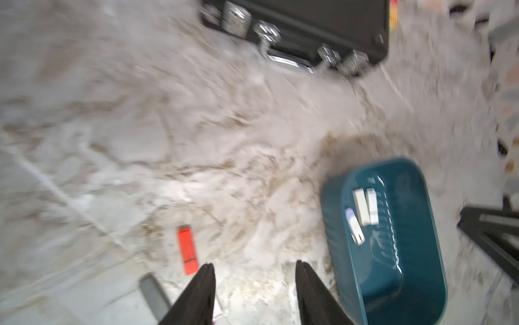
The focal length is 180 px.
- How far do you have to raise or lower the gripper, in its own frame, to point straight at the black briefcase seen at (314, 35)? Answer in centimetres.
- Up: 12.8 centimetres.
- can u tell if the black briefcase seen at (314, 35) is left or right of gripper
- Right.
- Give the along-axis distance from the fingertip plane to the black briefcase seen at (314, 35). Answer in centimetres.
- Around 24.7 centimetres.
